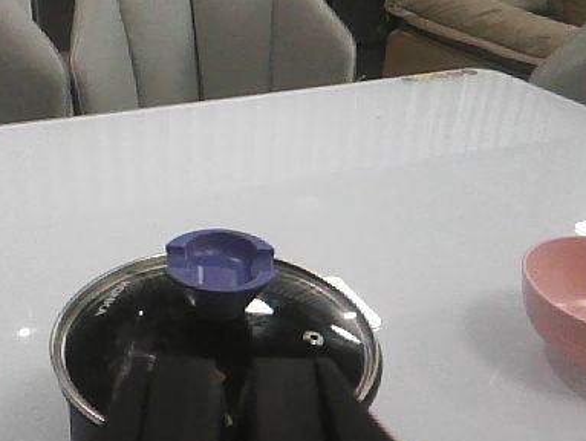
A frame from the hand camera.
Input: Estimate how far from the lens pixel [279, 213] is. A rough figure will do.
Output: 28 in
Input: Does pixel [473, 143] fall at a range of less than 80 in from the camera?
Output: Yes
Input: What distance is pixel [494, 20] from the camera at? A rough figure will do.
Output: 71 in
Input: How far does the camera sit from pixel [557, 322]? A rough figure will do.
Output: 20 in
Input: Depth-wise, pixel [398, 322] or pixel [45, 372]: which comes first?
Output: Pixel [45, 372]
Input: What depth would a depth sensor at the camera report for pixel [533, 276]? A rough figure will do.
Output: 22 in
